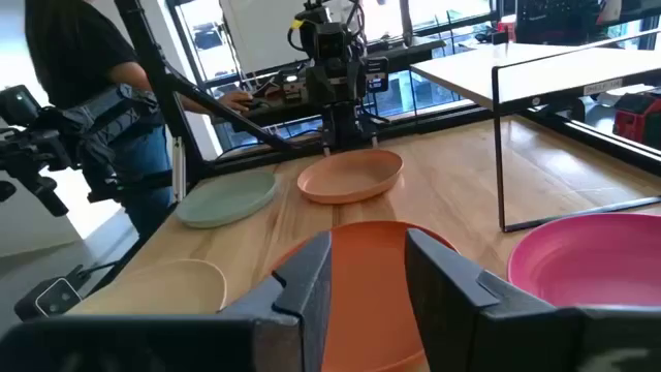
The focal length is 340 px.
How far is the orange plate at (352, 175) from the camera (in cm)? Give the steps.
Actual size ≈ 18.2 cm
Edges: (298, 185), (400, 168)
Size in pixels = sqrt((400 - 298)^2 + (185 - 168)^2) = 103 px
Depth = focal length * actual size / size in pixels = 340 * 18.2 / 103 = 60.1 cm
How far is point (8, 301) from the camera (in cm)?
213.1
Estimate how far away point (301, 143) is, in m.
0.792
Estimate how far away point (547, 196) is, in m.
0.422
